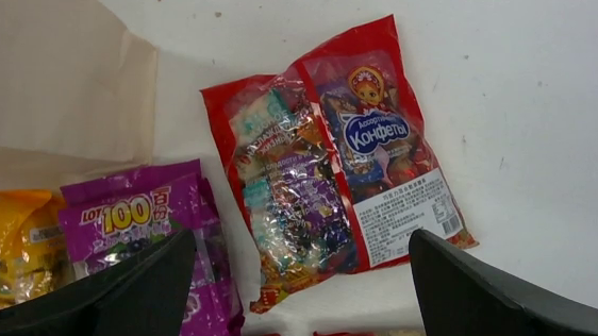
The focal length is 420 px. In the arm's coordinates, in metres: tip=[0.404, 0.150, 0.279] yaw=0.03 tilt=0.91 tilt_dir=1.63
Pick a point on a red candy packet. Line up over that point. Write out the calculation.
Red candy packet: at (334, 158)
Spot straight below the gripper: (314, 217)
Error right in the image: about 0.016 m
Error up in the image: about 0.049 m
Image right, in the arm's axes = (cos(yaw), sin(yaw)) = (cos(0.03), sin(0.03)) = (1.000, 0.030)
Image up, in the arm's axes = (-sin(yaw), cos(yaw)) = (-0.030, 1.000)
Move = error right * image right + error up * image up = 0.016 * (1.000, 0.030) + 0.049 * (-0.030, 1.000) = (0.015, 0.049) m
Goal = tip + move = (0.404, 0.150) + (0.015, 0.049) = (0.419, 0.199) m
Length of the move = sqrt(0.015^2 + 0.049^2) = 0.051 m
Lined up before the move (within 0.02 m)? 0.051 >= 0.02, so no
